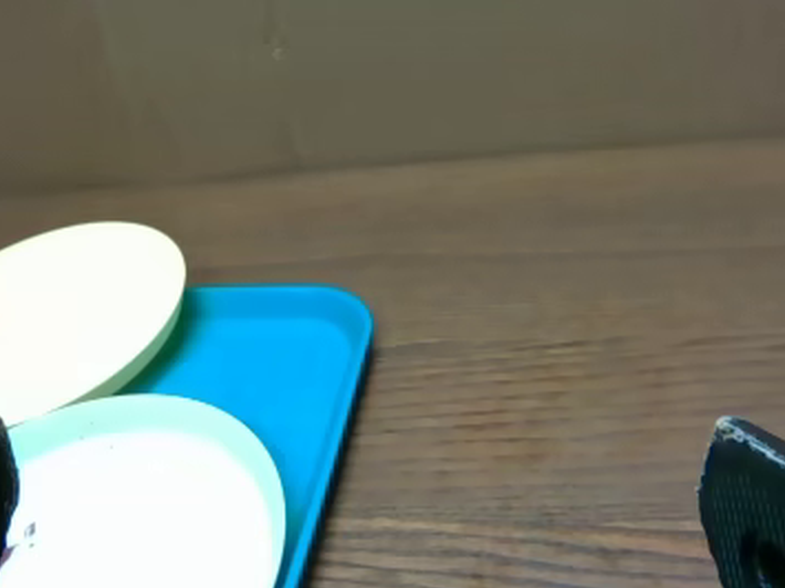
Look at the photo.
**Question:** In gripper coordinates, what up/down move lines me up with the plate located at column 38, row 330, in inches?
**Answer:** down 8.0 in

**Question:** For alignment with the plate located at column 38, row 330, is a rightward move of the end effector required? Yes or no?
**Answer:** no

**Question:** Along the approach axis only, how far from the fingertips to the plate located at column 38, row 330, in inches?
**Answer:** 12.3 in

